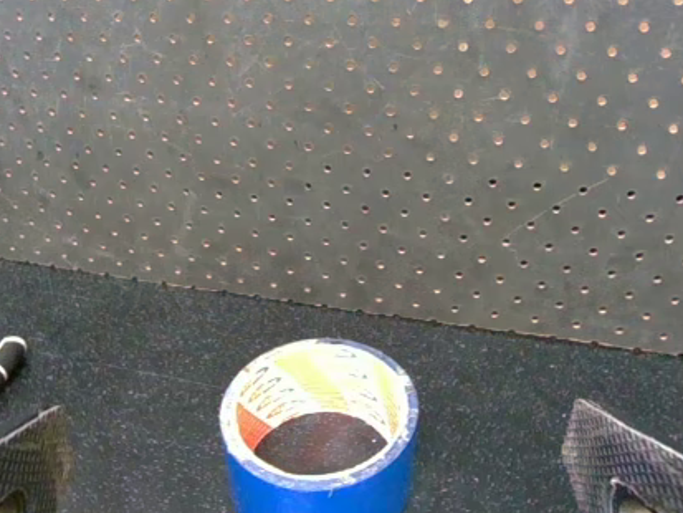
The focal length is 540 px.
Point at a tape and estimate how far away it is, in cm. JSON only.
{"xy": [318, 374], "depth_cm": 28.5}
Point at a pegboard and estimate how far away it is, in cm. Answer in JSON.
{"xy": [531, 156], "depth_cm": 31.1}
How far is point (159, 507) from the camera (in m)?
0.258
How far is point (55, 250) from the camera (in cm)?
44.1
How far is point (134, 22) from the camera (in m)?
0.345
